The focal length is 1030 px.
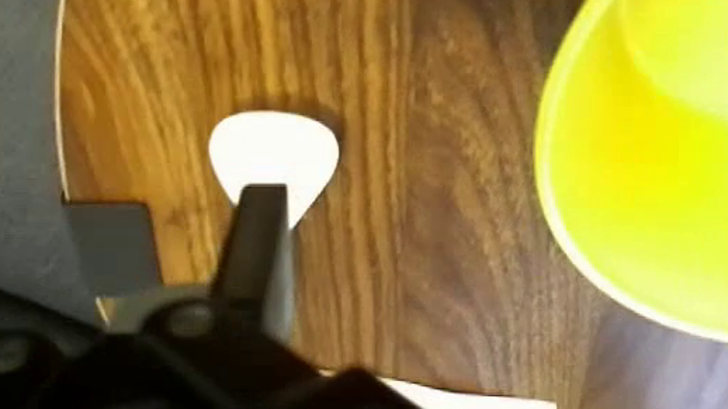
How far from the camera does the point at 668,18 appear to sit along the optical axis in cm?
28.0

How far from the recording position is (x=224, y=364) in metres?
0.110

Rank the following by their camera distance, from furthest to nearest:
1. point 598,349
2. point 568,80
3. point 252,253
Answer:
point 598,349 > point 568,80 > point 252,253

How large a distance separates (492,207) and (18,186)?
1.064 metres

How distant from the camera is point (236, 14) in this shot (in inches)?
11.09

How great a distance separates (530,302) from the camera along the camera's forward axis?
15.32 inches

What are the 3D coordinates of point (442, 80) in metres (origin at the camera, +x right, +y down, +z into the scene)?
(0.023, -0.037, 0.302)

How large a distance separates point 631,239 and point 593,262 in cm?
2.3

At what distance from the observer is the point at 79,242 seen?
35.4 cm

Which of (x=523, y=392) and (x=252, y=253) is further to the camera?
(x=523, y=392)

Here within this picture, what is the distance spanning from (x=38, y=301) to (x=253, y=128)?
1.305m

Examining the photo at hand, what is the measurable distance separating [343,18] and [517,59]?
2.09 inches

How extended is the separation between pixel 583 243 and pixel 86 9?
146mm

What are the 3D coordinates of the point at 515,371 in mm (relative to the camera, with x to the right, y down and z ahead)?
(61, 67, 424)

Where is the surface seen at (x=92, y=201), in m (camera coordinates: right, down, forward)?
(-0.089, -0.001, 0.340)

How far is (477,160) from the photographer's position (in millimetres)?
329

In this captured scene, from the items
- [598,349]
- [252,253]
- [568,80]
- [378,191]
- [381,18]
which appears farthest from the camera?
[598,349]

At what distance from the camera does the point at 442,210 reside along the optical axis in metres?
0.346

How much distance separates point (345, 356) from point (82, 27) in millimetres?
183

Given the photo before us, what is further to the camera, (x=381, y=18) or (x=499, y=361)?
(x=499, y=361)

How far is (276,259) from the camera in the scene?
0.137 meters

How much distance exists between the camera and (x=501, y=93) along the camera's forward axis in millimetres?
306

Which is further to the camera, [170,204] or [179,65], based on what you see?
[170,204]
